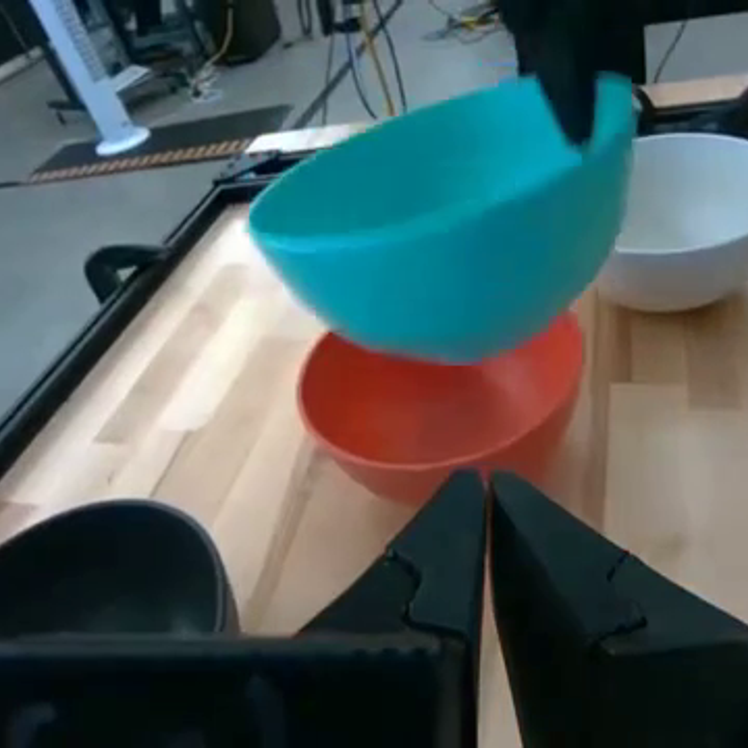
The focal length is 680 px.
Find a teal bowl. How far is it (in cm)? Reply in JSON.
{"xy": [449, 219], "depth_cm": 20.3}
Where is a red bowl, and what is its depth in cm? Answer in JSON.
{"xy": [437, 416], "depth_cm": 40.1}
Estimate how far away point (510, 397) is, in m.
0.39
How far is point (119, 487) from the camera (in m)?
0.43
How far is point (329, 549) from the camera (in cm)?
35.9
